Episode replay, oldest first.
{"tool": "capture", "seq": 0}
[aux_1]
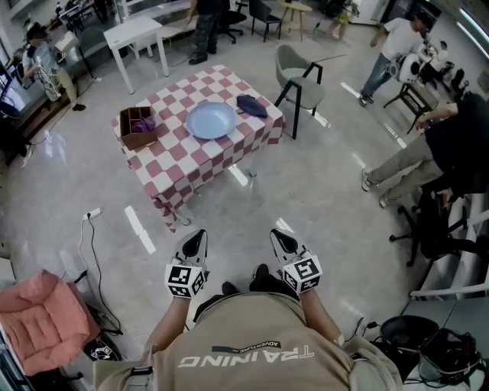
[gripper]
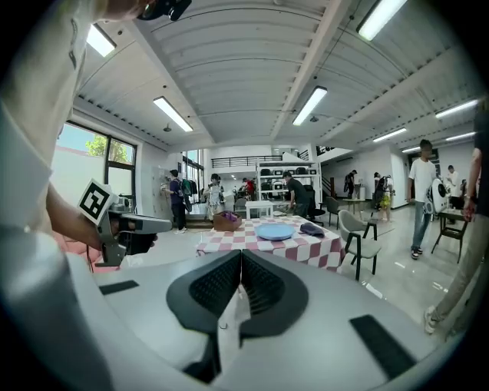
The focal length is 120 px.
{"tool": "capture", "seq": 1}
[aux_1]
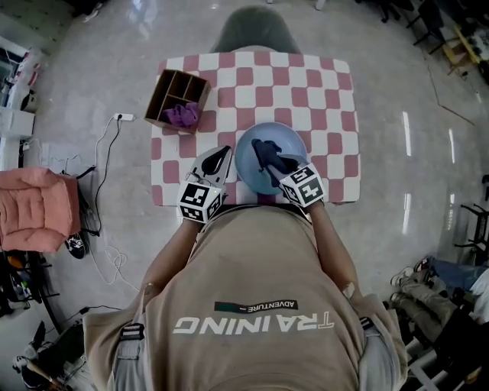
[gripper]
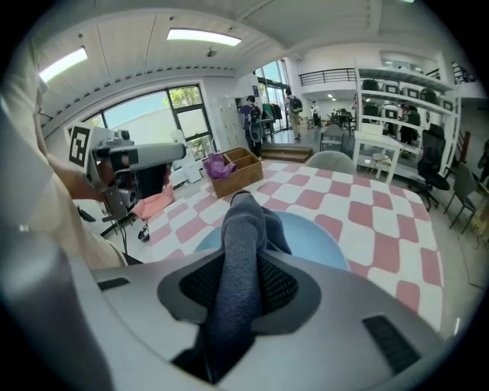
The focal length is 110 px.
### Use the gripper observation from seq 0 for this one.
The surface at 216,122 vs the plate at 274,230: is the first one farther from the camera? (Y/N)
Y

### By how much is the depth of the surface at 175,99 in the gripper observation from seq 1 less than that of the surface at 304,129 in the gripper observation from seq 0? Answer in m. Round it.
0.9 m

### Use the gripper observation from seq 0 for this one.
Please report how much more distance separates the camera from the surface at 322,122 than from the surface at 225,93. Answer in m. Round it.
0.8 m

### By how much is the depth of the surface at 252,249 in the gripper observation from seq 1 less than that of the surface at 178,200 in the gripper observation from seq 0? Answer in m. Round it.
2.9 m

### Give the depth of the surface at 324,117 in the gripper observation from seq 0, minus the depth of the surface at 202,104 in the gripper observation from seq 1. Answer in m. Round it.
-0.5 m

